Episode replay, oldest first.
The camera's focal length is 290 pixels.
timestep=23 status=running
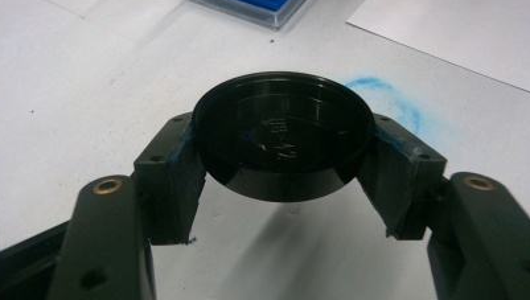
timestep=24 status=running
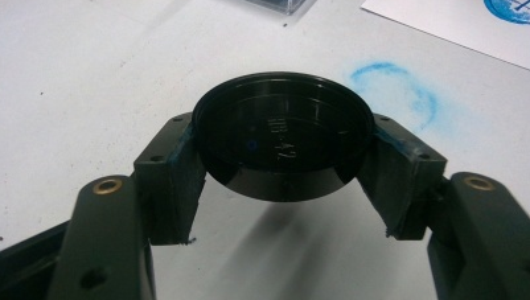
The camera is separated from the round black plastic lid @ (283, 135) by 95 mm.
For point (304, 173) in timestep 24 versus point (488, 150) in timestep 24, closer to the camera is point (304, 173) in timestep 24.
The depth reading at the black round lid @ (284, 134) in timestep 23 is 97 mm.
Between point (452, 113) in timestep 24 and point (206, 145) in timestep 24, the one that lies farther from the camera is point (452, 113) in timestep 24.
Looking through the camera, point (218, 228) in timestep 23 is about 136 mm away.
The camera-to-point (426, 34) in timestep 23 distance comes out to 176 mm.
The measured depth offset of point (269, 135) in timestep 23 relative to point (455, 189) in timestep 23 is 33 mm.
